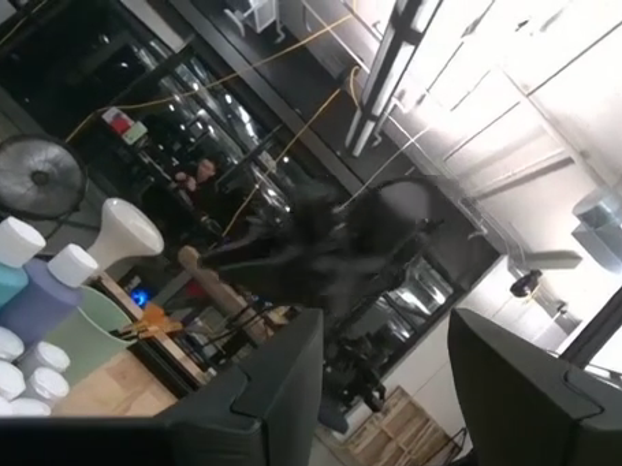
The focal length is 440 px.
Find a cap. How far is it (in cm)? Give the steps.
Location: (71, 267)
Endpoints: (59, 252), (86, 279)
Apparent size = sqrt((86 - 59)**2 + (279 - 252)**2) = 38 px
Real size ~ 2.7 cm
Depth = focal length * real size / apparent size = 440 * 2.7 / 38 = 31.3 cm
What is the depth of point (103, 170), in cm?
417.6
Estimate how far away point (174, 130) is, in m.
4.346
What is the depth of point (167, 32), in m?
4.429
